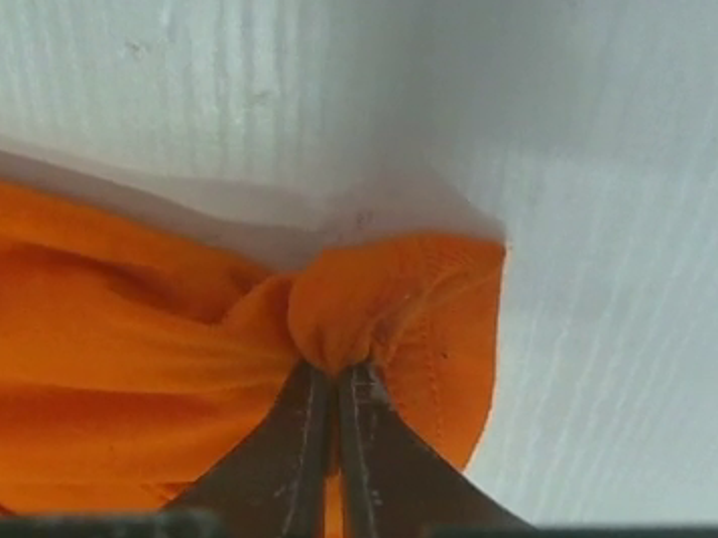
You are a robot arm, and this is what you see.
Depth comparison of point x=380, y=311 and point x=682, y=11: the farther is point x=380, y=311.
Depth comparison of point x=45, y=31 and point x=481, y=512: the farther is point x=45, y=31.
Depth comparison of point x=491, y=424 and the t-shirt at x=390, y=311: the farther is point x=491, y=424.
